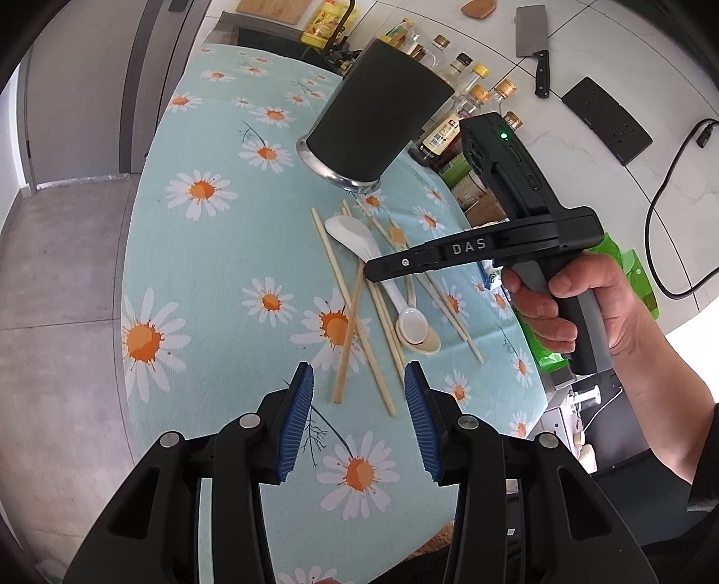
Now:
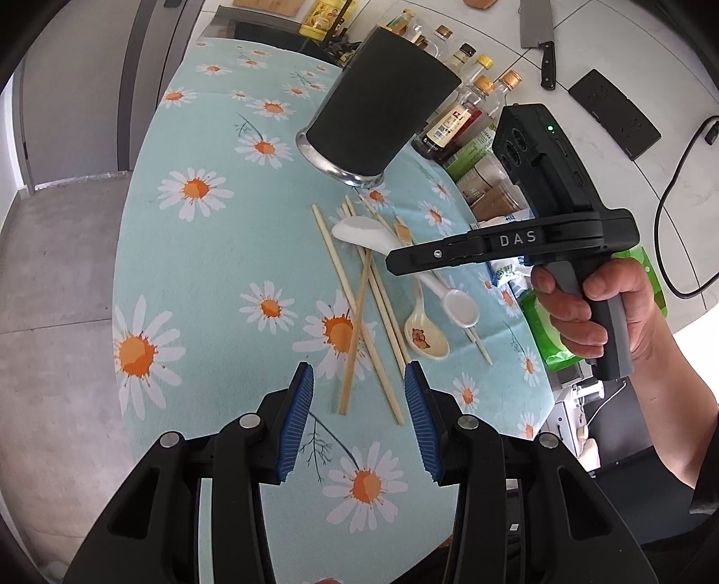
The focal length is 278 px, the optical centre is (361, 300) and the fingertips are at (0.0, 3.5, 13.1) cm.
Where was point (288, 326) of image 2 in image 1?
[287, 319]
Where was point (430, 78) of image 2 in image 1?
[424, 88]
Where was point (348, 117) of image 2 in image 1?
[346, 126]
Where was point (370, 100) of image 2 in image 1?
[368, 110]
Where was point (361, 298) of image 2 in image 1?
[356, 296]
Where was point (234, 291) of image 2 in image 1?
[236, 287]
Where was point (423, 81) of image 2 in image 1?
[417, 91]
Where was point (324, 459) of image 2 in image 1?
[319, 445]
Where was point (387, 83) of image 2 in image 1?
[383, 94]
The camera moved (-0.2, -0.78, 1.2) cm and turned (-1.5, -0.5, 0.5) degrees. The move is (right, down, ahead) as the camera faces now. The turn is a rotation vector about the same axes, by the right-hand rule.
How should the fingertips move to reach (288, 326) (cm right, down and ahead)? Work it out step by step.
Same point in image 1: (287, 319)
Lens distortion: small
Corrected for the turn = (287, 319) rotated by (1.5, 0.5, -0.5) degrees = (290, 312)
Parallax in y = 312 - 326 = -14 px
Pixels from centre = 312 - 300 = 12 px
Depth = (focal length × move down - pixels from centre × move ahead) / parallax = (278 × (-0.78) - 12 × 1.2) / (-14) = (-216.84 - 14.4) / (-14) = -231.24 / (-14) = 16.5 cm
Right of the camera = (x - centre x) × depth / focal length = (288 - 361) × 16.5 / 278 = -4.3 cm
Down from the camera = (y - centre y) × depth / focal length = (326 - 300) × 16.5 / 278 = 1.5 cm
Offset = (right, down, depth) - fingertips = (-4.3, 1.5, 16.5) - (0.0, 3.5, 13.1) = (-4.3, -2.0, 3.4) cm
Between the fingers? no
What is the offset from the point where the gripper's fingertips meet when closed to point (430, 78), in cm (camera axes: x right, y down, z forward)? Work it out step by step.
Same point in image 1: (424, 88)
Lens distortion: too large to triangulate
Depth ≈ 18.2 cm
Right of the camera ≈ 6.1 cm
Down from the camera ≈ -19.7 cm
Offset = (right, down, depth) - fingertips = (6.1, -19.7, 18.2) - (0.0, 3.5, 13.1) = (6.1, -23.2, 5.1) cm
Between the fingers? no
